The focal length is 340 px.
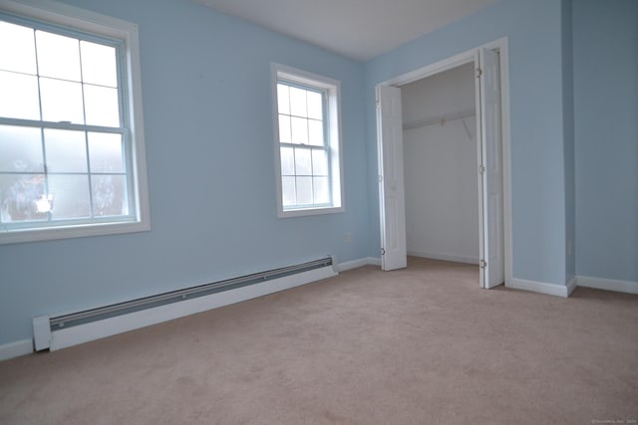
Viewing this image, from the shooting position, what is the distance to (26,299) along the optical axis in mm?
2312

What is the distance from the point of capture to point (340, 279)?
4.08 metres

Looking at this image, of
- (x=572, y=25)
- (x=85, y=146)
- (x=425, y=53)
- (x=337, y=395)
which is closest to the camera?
(x=337, y=395)

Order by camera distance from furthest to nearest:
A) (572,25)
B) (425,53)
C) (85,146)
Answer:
1. (425,53)
2. (572,25)
3. (85,146)

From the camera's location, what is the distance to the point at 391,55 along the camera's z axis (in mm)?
4383

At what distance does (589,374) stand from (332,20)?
3608 millimetres

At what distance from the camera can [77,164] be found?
2576 mm

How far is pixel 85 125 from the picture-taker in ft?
8.53

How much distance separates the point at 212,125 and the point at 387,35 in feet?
7.62

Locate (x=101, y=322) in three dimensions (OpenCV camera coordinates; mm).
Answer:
(-1652, 839, 2551)

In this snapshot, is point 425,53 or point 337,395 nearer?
point 337,395

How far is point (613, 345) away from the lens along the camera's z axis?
2.08m

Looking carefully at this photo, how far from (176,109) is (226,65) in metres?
0.72

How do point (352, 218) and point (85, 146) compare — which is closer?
point (85, 146)

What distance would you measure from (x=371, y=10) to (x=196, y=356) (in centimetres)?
345

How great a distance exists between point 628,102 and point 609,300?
179 cm

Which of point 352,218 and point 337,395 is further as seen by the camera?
point 352,218

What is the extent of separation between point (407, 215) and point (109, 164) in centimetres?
428

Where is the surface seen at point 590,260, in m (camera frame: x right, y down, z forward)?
(2.68, 0.47, 3.32)

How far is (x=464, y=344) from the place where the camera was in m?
2.19

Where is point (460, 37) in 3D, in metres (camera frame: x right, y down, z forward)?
(1.54, -1.91, 3.67)

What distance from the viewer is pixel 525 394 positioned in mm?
1635

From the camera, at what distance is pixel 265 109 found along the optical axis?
362 cm
